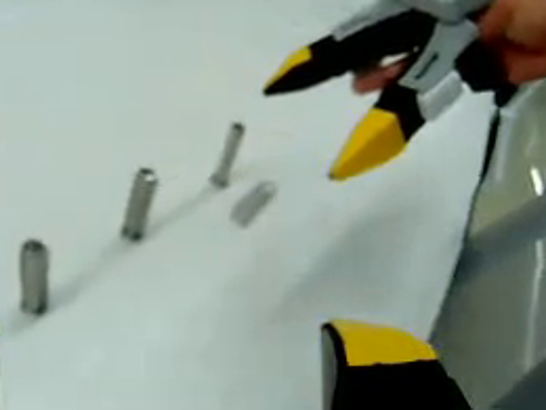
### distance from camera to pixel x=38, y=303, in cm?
The depth is 22.4 cm.

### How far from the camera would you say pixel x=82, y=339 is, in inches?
Depth: 9.2 in.

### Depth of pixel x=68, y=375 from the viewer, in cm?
Pixel x=68, y=375 sits about 21.4 cm away.

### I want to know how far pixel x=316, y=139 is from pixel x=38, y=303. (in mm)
Approximately 341 mm.

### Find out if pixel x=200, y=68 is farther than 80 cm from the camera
no

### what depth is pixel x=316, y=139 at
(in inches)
About 19.1 in.

